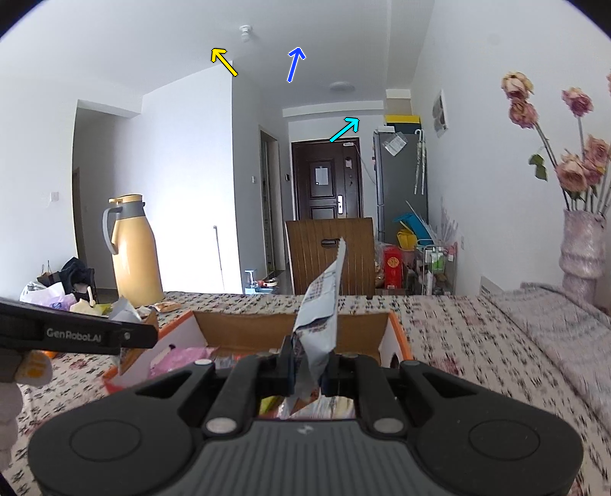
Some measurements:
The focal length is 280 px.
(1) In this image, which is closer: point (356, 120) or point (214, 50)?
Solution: point (214, 50)
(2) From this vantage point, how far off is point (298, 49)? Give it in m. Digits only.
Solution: 2.22
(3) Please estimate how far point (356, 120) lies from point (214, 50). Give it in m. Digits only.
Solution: 2.71
